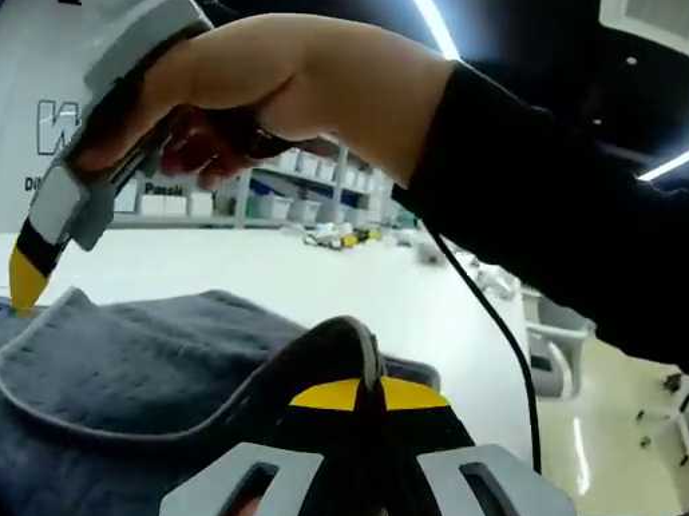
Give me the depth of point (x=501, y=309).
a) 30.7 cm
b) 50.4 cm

b)

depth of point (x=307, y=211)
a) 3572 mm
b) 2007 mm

a)

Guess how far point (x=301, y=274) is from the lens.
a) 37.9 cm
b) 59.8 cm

b)

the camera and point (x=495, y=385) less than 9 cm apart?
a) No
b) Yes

a)

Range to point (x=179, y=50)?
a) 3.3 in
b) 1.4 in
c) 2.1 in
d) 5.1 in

a)

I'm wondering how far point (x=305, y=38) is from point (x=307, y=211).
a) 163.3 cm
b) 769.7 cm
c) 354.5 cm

c)

